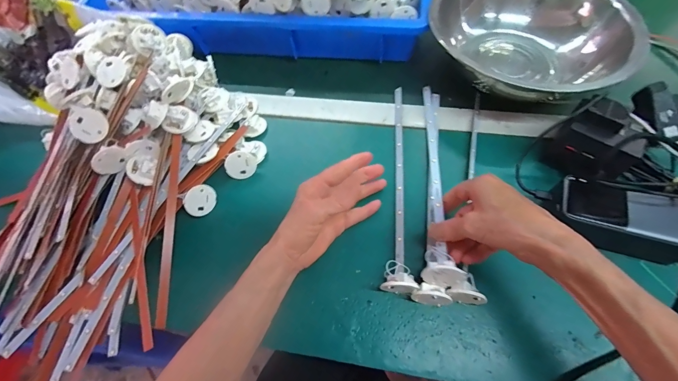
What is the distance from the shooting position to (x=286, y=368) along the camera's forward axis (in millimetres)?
454

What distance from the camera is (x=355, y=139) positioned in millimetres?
444

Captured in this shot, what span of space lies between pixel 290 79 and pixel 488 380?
495 millimetres

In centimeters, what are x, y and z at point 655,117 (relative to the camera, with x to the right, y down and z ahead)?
(37.3, -8.6, 37.6)

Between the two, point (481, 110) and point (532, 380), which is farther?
point (481, 110)

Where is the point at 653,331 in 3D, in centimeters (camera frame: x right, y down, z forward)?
(20.0, 9.0, 20.3)

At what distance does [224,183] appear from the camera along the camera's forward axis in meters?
0.419

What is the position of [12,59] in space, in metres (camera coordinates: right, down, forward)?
(-0.504, -0.203, 0.486)

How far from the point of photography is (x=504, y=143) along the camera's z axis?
1.355 feet

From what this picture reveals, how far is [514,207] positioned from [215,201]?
337mm

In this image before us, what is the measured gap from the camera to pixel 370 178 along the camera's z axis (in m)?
0.385

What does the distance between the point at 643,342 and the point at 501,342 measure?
0.411 ft

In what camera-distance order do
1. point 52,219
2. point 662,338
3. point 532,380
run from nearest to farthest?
1. point 662,338
2. point 532,380
3. point 52,219

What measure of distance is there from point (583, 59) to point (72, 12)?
2.431 ft

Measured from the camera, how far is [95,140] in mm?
372

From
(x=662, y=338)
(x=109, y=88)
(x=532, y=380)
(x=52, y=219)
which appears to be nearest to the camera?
(x=662, y=338)

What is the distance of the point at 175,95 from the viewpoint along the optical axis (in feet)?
1.257

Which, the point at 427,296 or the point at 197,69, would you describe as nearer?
the point at 427,296

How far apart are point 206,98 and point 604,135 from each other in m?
0.484

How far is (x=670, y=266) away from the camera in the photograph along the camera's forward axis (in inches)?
13.13

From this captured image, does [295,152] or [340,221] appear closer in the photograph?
[340,221]

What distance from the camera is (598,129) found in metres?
0.354

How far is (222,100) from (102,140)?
15.2cm
